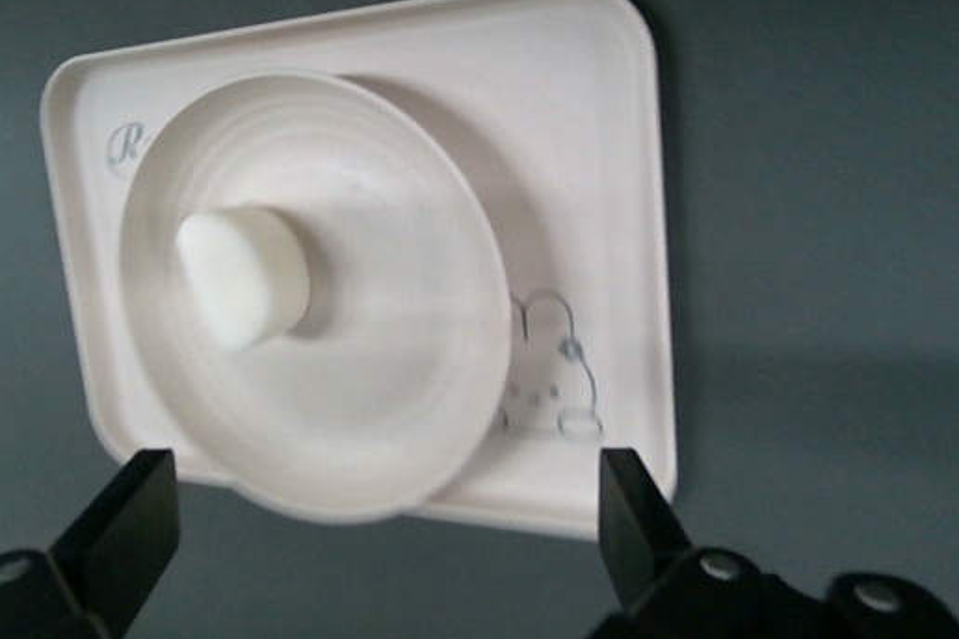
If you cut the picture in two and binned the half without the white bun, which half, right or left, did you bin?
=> right
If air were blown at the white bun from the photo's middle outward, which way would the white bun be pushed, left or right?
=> left
